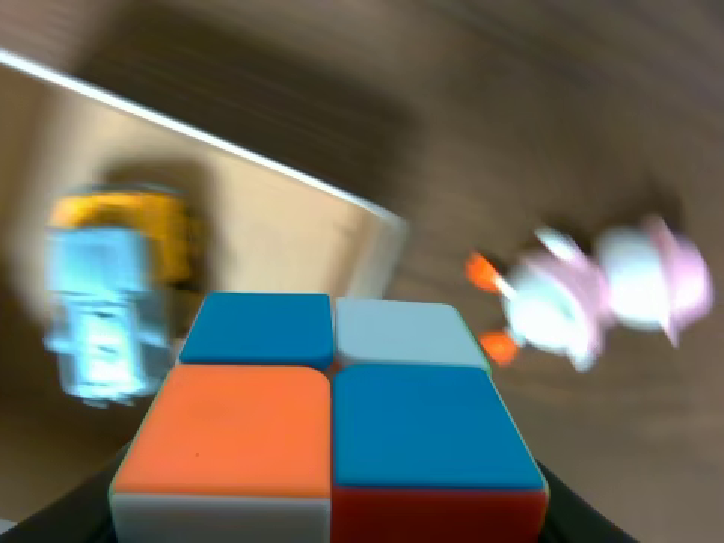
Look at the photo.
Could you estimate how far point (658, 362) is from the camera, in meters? 0.335
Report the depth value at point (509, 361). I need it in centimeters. 32.0
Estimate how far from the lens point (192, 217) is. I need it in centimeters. 27.7
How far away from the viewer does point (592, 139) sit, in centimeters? 30.4
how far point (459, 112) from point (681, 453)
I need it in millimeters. 278
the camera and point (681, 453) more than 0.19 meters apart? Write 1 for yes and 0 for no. 1
